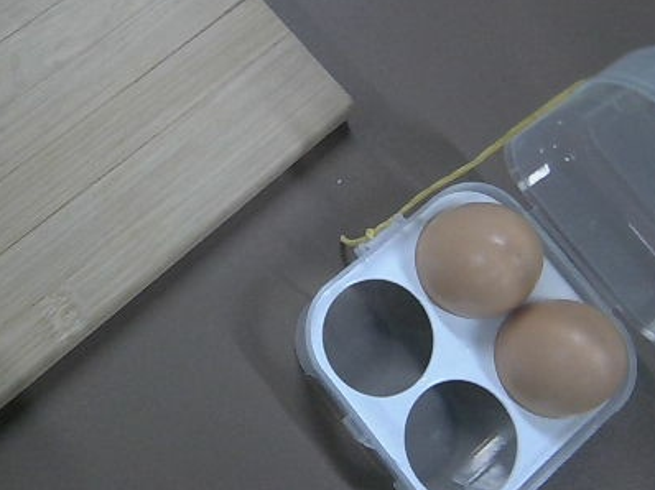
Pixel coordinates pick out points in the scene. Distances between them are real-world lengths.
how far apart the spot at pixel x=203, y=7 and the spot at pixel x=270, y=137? 6.2 cm or so.
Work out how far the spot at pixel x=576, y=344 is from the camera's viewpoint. Its depth is about 27.2 cm.
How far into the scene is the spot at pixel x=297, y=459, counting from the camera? 29.9 cm from the camera.
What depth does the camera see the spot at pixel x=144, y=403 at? 29.1 cm.
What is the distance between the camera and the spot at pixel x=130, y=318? Looks like 29.6 cm.
